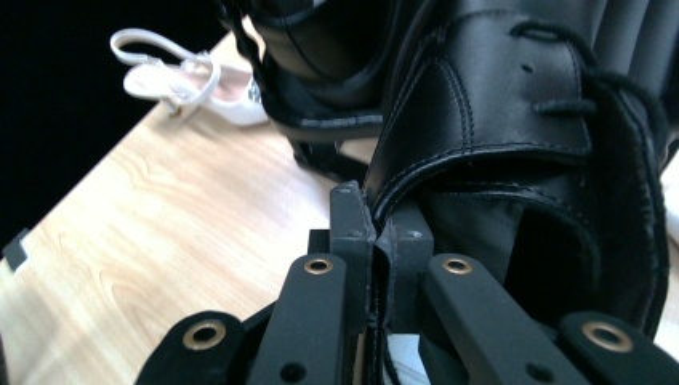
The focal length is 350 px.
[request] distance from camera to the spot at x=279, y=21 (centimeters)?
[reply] 18.0
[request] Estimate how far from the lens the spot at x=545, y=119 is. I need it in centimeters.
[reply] 8.6
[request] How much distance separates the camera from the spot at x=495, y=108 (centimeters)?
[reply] 8.8
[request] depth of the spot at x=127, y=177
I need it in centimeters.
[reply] 44.4
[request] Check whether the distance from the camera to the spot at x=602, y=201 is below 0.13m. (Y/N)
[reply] Y
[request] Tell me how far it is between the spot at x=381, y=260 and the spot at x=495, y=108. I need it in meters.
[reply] 0.048
